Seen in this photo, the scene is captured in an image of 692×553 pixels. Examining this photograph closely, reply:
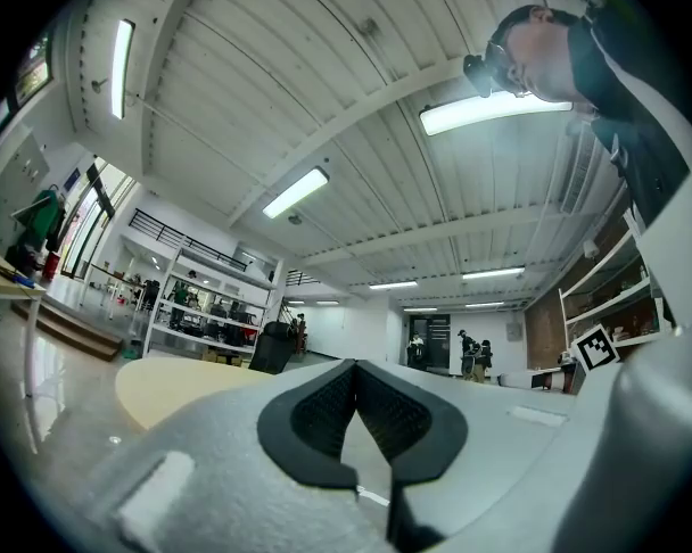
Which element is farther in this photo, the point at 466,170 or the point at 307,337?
the point at 307,337

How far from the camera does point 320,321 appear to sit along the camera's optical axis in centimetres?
598.4

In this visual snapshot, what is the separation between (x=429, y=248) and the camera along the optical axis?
9.725 ft

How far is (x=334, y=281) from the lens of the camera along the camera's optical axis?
5031 mm

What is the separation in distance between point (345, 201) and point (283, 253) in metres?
2.155

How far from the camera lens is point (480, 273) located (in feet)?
8.807

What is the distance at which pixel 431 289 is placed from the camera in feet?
15.922

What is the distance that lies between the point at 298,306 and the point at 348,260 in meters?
3.619

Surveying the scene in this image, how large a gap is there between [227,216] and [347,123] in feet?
9.546

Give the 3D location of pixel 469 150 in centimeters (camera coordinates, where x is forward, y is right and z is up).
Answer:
(123.5, 120.9, 124.8)

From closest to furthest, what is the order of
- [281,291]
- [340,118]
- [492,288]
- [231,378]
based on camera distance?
[231,378] < [340,118] < [281,291] < [492,288]

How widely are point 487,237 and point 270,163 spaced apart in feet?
11.096

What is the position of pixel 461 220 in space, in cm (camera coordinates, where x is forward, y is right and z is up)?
(209.3, 163.6, 80.4)

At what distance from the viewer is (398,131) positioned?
1271 mm

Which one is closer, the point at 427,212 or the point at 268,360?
the point at 268,360

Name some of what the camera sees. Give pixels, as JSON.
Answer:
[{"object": "table", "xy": [178, 388]}]

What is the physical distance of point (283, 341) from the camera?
1.582 meters

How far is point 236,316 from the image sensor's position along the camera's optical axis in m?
4.679
